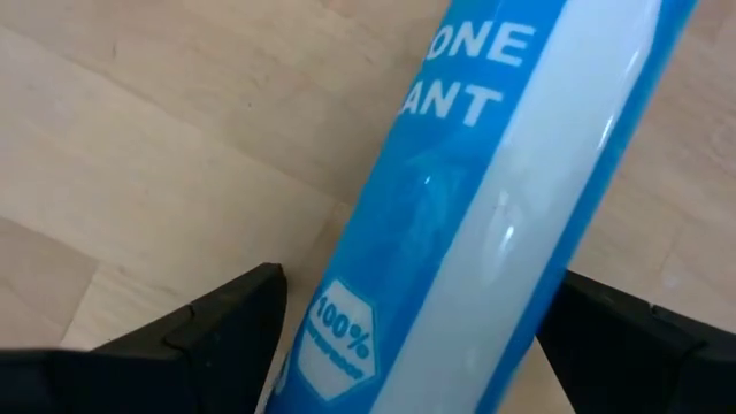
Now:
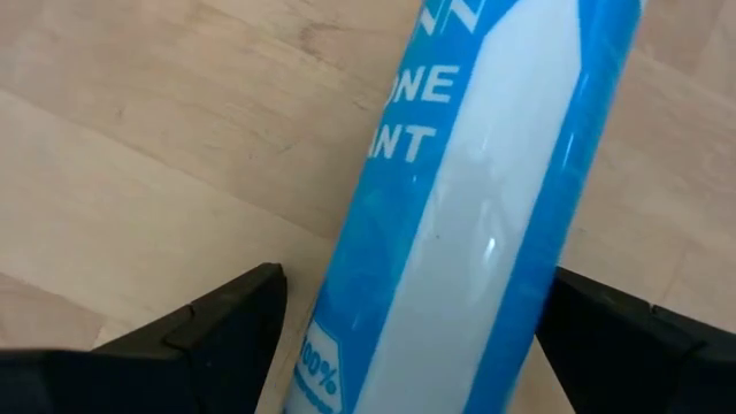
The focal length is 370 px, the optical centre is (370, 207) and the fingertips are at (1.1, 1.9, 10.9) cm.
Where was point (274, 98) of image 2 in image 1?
[276, 44]
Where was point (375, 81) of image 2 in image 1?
[382, 31]
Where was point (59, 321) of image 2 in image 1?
[54, 264]
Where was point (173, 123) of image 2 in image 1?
[169, 65]
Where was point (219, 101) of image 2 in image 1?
[218, 44]
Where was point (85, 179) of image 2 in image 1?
[81, 120]
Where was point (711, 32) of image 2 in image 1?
out of view
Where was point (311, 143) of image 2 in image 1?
[312, 93]
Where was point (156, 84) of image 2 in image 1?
[154, 23]
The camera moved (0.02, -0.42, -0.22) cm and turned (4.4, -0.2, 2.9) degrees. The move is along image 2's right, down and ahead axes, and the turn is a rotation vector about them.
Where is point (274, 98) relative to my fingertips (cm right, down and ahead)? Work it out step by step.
Same point in image 1: (276, 44)
Lens distortion: small
With the camera's turn undone = (276, 44) rotated by (-4.4, 0.2, -2.9) degrees = (273, 82)
Parallax in y = 82 − 98 = -16 px
Pixels from centre = 82 − 207 = -125 px
Depth = (focal length × move down − pixels from centre × move ahead) ÷ parallax = (370 × (-0.42) − (-125) × (-0.22)) ÷ (-16) = (-155.4 − 27.5) ÷ (-16) = -182.9 ÷ (-16) = 11.4 cm
Right of the camera = (x − centre x) × depth ÷ focal length = (274 − 370) × 11.4 ÷ 370 = -3.0 cm
Down from the camera = (y − centre y) × depth ÷ focal length = (98 − 207) × 11.4 ÷ 370 = -3.4 cm
From the fingertips = (right, down, depth) − fingertips = (-3.0, -3.4, 11.4) − (1.1, 1.9, 10.9) = (-4.1, -5.3, 0.5) cm
Is that point where the fingertips would close? no
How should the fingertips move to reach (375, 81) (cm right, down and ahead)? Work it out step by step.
Same point in image 1: (382, 31)
Lens distortion: small
With the camera's turn undone = (382, 31) rotated by (-4.4, 0.2, -2.9) degrees = (375, 64)
Parallax in y = 64 − 81 = -17 px
Pixels from centre = 64 − 207 = -143 px
Depth = (focal length × move down − pixels from centre × move ahead) ÷ parallax = (370 × (-0.42) − (-143) × (-0.22)) ÷ (-17) = (-155.4 − 31.46) ÷ (-17) = -186.86 ÷ (-17) = 11.0 cm
Right of the camera = (x − centre x) × depth ÷ focal length = (375 − 370) × 11.0 ÷ 370 = 0.1 cm
Down from the camera = (y − centre y) × depth ÷ focal length = (81 − 207) × 11.0 ÷ 370 = -3.7 cm
From the fingertips = (right, down, depth) − fingertips = (0.1, -3.7, 11.0) − (1.1, 1.9, 10.9) = (-1.0, -5.6, 0.1) cm
Is that point where the fingertips would close? no
